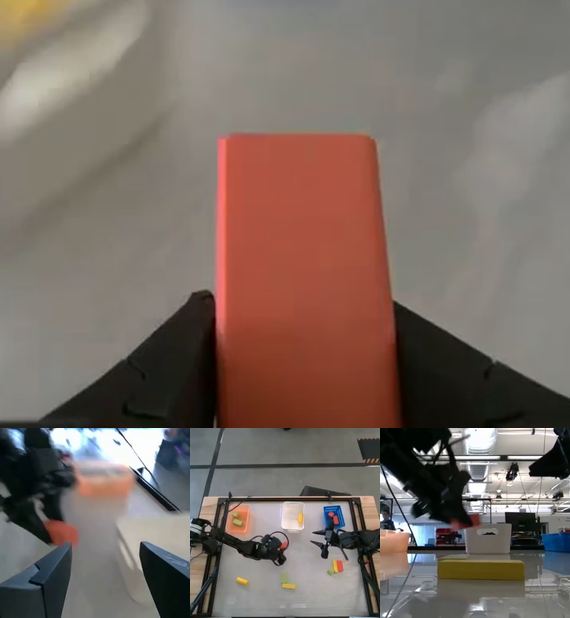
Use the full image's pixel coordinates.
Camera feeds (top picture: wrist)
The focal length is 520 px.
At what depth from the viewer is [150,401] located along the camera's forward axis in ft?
0.201

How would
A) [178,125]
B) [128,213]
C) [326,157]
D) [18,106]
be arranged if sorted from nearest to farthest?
[326,157]
[18,106]
[128,213]
[178,125]

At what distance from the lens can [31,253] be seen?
0.191 meters

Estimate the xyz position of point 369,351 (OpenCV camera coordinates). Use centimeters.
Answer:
(1.3, 2.2, 8.3)

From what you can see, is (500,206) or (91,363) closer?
(91,363)

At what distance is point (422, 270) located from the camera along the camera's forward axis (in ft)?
0.712

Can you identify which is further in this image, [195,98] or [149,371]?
[195,98]

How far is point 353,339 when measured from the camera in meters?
0.084

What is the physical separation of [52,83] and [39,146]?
0.074ft

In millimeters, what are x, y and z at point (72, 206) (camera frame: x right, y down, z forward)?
(-87, -3, 206)

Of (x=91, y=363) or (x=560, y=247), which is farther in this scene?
(x=560, y=247)

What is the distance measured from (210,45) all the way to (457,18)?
0.517ft

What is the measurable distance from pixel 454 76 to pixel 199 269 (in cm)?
18.6

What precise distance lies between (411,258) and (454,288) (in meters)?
0.021

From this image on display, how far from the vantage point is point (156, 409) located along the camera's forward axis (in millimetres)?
60

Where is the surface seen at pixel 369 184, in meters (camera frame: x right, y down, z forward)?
(0.015, -0.005, 0.096)

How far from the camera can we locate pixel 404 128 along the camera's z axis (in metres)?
0.265

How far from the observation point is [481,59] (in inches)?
12.10

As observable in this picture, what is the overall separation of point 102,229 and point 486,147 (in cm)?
18.8

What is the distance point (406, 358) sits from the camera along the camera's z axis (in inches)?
3.23

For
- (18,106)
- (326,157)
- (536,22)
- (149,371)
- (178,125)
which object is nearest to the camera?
(149,371)

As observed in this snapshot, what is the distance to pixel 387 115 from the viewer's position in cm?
26.7

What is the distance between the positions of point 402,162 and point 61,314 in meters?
0.165
